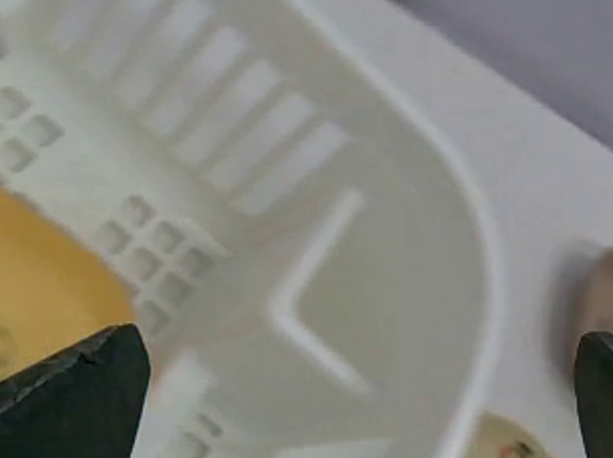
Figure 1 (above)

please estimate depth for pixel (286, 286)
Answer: 15.0 in
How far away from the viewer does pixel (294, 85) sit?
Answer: 15.1 in
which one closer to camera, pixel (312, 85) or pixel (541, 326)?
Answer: Pixel (312, 85)
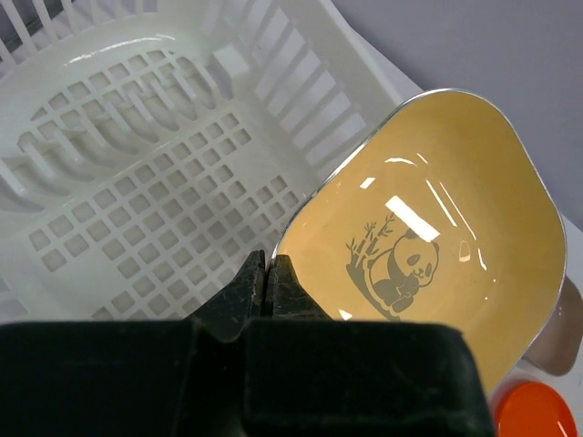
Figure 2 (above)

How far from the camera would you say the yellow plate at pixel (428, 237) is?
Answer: 7.9 in
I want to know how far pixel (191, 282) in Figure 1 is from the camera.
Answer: 18.0 in
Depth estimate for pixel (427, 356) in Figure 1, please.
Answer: 13.8 in
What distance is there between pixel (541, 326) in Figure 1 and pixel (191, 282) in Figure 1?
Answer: 11.2 in
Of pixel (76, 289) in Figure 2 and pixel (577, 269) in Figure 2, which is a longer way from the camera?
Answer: Pixel (577, 269) in Figure 2
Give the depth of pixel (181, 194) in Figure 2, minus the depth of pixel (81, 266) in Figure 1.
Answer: -2.5 in
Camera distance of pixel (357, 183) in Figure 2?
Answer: 7.6 in
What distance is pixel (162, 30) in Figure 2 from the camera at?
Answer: 14.7 in
